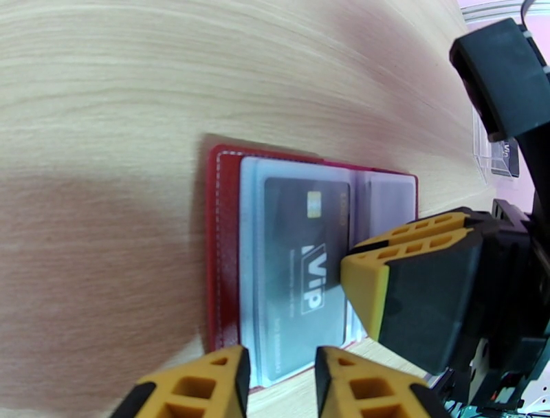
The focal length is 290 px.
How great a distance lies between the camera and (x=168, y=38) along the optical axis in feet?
0.29

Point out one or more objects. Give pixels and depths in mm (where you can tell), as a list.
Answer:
- dark credit card (302, 240): 121 mm
- dark red card holder (223, 240): 103 mm
- clear plastic case (498, 148)

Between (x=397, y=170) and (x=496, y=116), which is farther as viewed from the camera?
(x=397, y=170)

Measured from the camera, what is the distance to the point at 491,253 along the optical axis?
79 millimetres

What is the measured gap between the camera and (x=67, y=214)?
2.84 inches

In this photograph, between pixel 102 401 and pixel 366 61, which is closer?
pixel 102 401

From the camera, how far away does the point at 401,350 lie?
0.330ft

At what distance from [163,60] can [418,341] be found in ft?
0.47

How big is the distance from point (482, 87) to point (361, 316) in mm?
104

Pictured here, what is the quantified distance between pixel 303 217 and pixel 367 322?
0.05m

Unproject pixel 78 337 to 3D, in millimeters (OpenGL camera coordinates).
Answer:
(-68, -42, -73)

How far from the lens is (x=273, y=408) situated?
12.5cm

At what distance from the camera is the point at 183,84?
9.4 cm

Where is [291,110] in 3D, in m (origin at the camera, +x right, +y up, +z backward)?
(0.006, 0.047, -0.125)

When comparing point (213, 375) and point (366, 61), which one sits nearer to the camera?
point (213, 375)

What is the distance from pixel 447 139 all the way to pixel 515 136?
8.28 inches

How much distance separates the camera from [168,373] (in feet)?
0.22

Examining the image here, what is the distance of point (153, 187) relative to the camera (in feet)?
0.30
